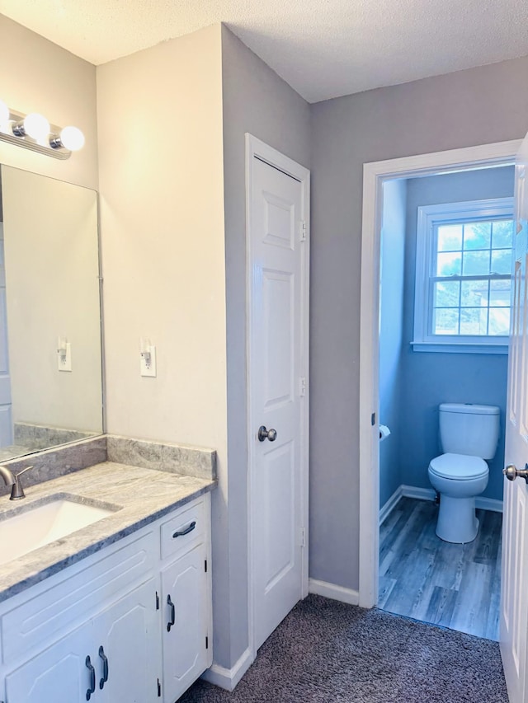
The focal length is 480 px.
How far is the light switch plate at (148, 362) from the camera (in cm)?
191.9
